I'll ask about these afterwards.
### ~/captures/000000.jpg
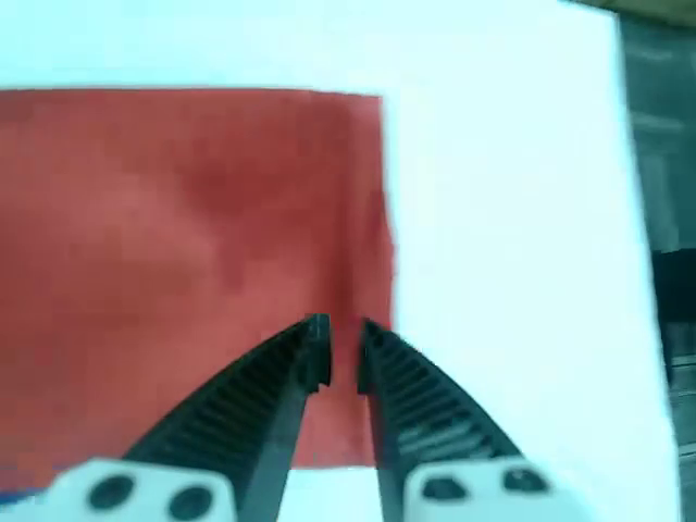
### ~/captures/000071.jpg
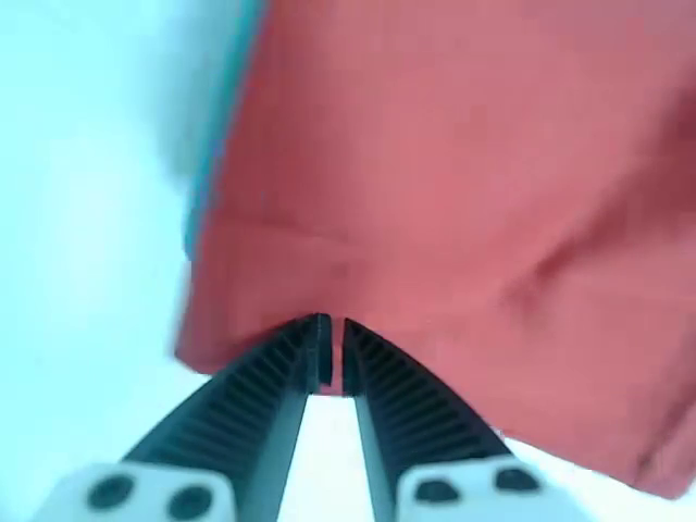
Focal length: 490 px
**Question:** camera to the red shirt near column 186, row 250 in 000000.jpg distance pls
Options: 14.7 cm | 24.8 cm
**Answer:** 24.8 cm

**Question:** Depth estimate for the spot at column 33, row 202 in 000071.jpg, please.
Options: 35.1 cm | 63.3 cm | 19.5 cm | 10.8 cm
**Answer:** 19.5 cm

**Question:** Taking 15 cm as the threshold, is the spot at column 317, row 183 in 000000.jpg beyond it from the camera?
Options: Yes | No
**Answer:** Yes

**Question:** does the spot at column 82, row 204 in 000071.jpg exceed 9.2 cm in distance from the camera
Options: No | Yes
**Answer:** Yes

